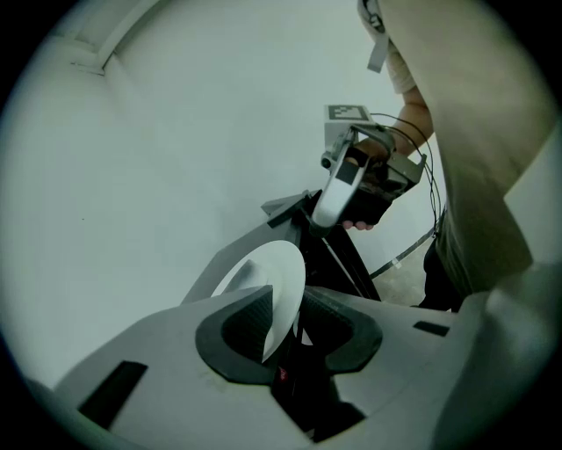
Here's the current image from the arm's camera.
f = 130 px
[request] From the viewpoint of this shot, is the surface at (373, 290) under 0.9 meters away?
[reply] yes
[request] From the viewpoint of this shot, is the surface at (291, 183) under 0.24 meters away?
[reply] no
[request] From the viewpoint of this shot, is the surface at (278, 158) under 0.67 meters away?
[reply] yes
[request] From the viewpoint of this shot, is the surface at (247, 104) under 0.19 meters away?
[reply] no
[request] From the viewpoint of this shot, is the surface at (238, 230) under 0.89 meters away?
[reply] yes
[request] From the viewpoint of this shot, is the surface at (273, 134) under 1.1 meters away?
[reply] yes
